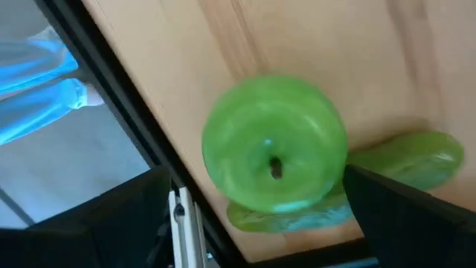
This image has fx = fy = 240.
(1) If the green cucumber tows the green apple behind it, which way is the pair heading in the image, left or right?
Solution: Right.
(2) In which direction, leftward or rightward from the camera, would a sideways sweep of the green cucumber bring it into contact with the green apple?
Solution: Leftward.
